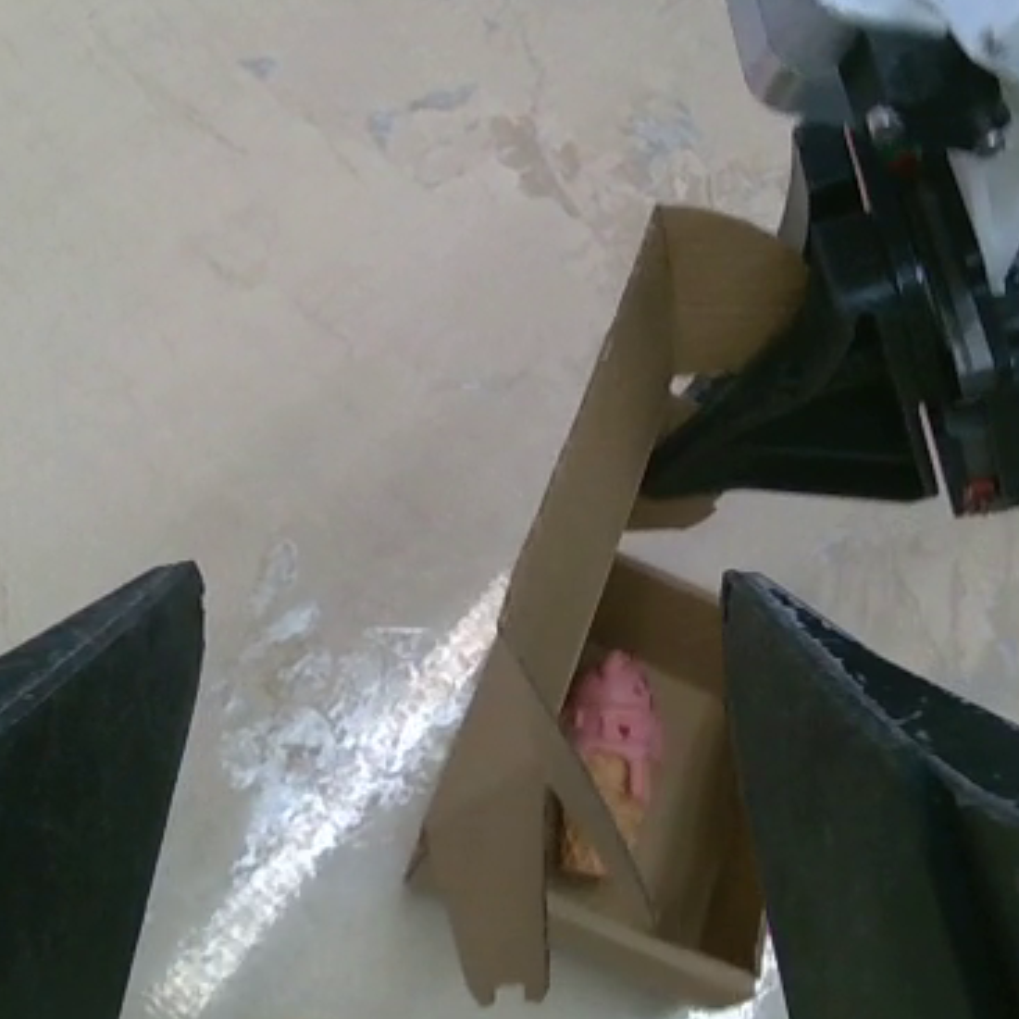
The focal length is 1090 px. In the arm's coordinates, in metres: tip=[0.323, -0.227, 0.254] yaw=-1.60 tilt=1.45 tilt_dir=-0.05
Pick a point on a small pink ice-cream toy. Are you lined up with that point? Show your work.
Small pink ice-cream toy: pixel (606, 717)
Spot straight below the gripper: (364, 920)
Gap right in the picture ≈ 0.074 m
Gap up in the picture ≈ 0.058 m
Picture right, in the arm's axes = (cos(yaw), sin(yaw)) = (cos(-1.60), sin(-1.60)) = (-0.029, -1.000)
Picture up, in the arm's axes = (-sin(yaw), cos(yaw)) = (1.000, -0.029)
Move = gap right · picture right + gap up · picture up = 0.074 · (-0.029, -1.000) + 0.058 · (1.000, -0.029) = (0.056, -0.076) m
Goal = tip + move = (0.323, -0.227) + (0.056, -0.076) = (0.379, -0.303) m
Distance to move = √(0.056² + (-0.076)²) = 0.094 m
Lined up (within 0.02 m)? 0.094 ≥ 0.02, so no
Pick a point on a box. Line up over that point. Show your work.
Box: pixel (681, 920)
Spot straight below the gripper: (364, 920)
Gap right in the picture ≈ 0.104 m
Gap up in the picture ≈ 0.002 m
Picture right, in the arm's axes = (cos(yaw), sin(yaw)) = (cos(-1.60), sin(-1.60)) = (-0.029, -1.000)
Picture up, in the arm's axes = (-sin(yaw), cos(yaw)) = (1.000, -0.029)
Move = gap right · picture right + gap up · picture up = 0.104 · (-0.029, -1.000) + 0.002 · (1.000, -0.029) = (-0.001, -0.104) m
Goal = tip + move = (0.323, -0.227) + (-0.001, -0.104) = (0.322, -0.331) m
Distance to move = √((-0.001)² + (-0.104)²) = 0.104 m
Lined up already (within 0.02 m)? 0.104 ≥ 0.02, so no
